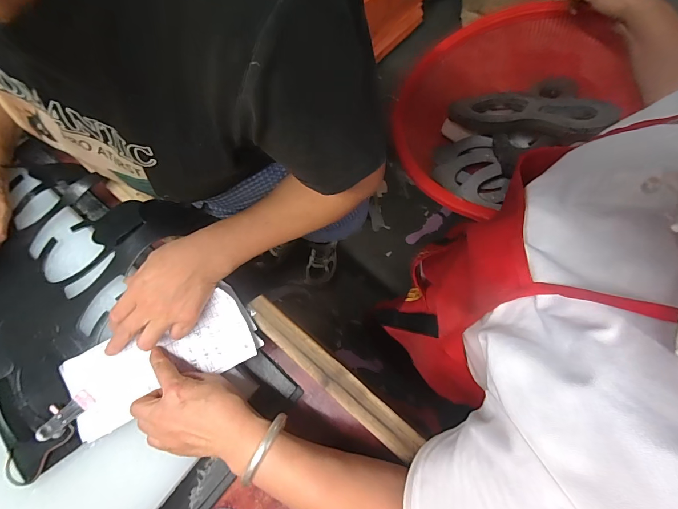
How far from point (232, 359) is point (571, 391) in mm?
325

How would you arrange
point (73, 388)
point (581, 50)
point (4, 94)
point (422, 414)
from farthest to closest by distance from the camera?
1. point (422, 414)
2. point (581, 50)
3. point (73, 388)
4. point (4, 94)

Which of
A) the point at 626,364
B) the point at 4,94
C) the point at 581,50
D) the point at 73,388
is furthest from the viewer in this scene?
the point at 581,50

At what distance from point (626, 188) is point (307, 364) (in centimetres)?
33.2

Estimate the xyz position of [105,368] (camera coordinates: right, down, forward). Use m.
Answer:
(-0.265, 0.130, 0.390)

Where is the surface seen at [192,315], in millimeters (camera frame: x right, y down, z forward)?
(-158, 66, 370)

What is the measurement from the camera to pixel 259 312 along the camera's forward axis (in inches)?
16.33

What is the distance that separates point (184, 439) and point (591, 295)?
35.8 centimetres

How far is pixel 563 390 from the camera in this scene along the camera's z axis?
0.558 ft

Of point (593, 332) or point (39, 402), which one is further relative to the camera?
point (39, 402)

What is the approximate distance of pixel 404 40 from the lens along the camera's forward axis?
1586mm

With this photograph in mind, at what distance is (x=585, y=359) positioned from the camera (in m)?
0.17

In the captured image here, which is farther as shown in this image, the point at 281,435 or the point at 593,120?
the point at 593,120

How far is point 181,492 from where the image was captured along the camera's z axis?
378mm

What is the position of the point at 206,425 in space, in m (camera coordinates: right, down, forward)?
(-0.126, 0.162, 0.324)

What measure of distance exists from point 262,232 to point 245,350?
13.3 centimetres

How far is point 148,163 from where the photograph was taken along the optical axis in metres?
0.29

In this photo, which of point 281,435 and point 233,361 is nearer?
point 281,435

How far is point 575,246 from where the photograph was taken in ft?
0.77

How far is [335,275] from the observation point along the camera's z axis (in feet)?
4.25

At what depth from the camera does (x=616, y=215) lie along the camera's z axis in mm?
221

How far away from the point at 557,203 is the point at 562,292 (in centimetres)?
9.9

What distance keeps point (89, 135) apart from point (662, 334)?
0.42 meters
